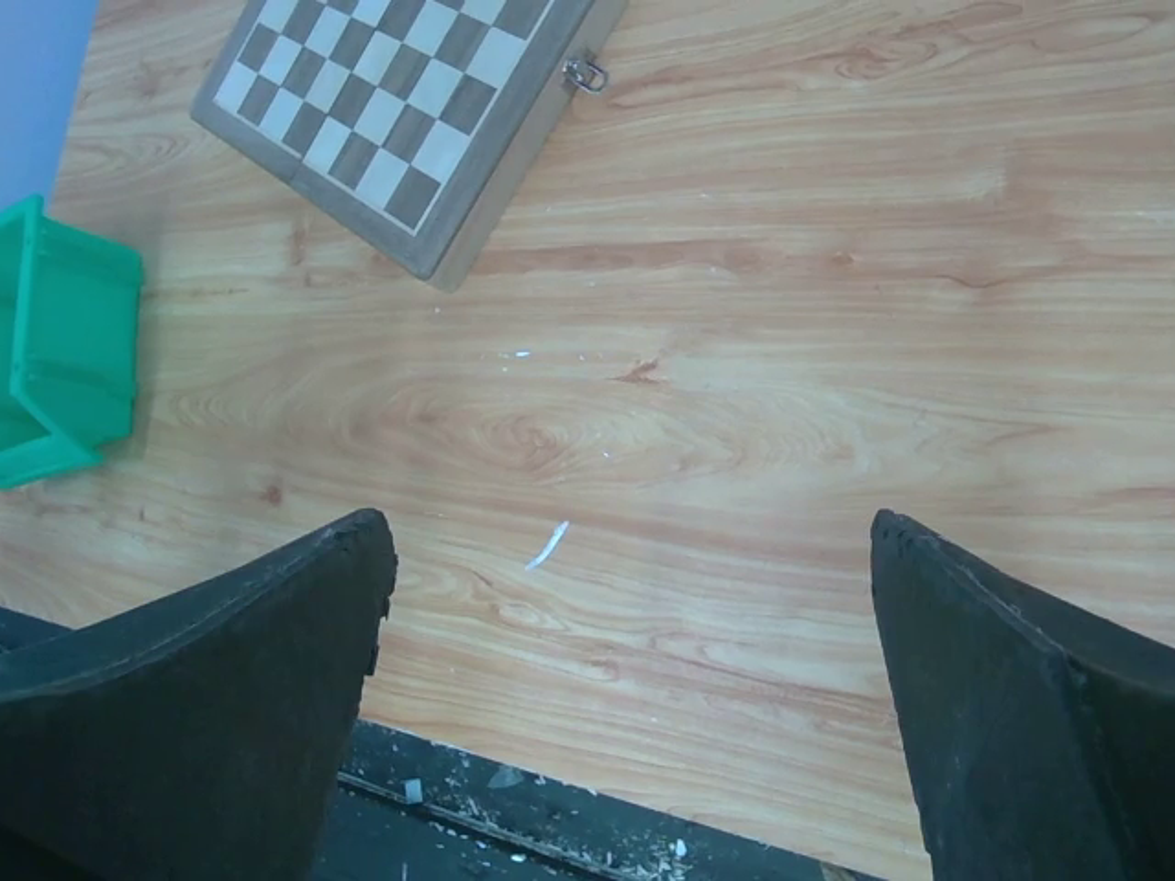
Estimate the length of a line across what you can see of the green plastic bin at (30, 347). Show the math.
Real size ≈ 19.3 cm
Edge pixels: (17, 485), (49, 221)
Size in the image = sqrt((49 - 17)^2 + (485 - 221)^2) = 266 px
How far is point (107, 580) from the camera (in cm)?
55.1
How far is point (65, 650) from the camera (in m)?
0.084
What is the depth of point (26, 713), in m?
0.064
